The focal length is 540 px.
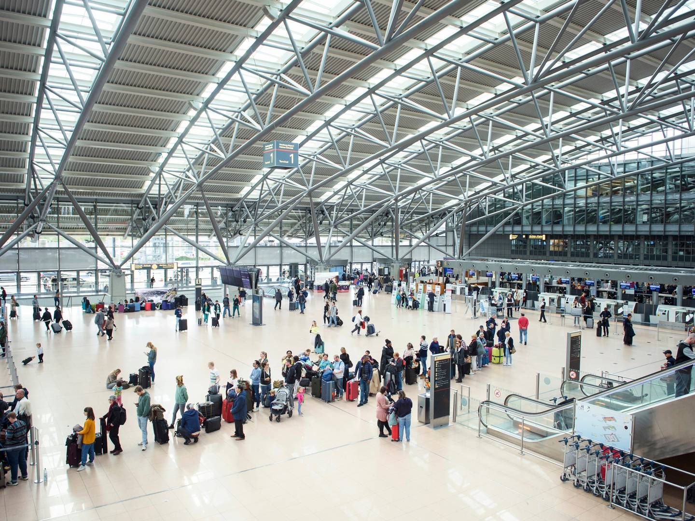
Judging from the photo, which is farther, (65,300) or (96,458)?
(65,300)

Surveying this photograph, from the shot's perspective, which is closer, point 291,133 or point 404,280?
point 291,133

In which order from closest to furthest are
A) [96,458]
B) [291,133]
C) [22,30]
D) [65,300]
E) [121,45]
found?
1. [96,458]
2. [121,45]
3. [22,30]
4. [291,133]
5. [65,300]

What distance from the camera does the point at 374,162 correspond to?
34188 millimetres

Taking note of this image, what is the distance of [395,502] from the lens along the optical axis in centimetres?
824

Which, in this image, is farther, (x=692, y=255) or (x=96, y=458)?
(x=692, y=255)

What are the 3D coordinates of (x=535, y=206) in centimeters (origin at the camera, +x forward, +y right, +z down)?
(4447, 1538, -439)

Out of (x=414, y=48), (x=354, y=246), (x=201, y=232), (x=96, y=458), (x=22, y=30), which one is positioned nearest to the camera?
(x=96, y=458)

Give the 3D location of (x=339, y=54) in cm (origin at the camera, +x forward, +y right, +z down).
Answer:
(1764, -27, -668)

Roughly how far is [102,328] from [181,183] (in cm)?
1032

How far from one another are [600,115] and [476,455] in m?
23.0

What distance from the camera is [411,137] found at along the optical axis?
73.8 feet

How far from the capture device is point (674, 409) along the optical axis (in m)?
9.77

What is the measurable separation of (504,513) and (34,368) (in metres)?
14.6

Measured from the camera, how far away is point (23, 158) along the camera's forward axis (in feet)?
82.5

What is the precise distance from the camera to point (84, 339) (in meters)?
21.7

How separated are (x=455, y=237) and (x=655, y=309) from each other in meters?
22.8

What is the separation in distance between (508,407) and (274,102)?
48.2 ft

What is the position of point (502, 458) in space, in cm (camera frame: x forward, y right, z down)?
(1015, 288, 368)

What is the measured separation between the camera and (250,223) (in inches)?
1649

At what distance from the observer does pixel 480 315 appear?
2923 cm

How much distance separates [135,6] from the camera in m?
10.5

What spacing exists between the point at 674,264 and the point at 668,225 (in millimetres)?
2651
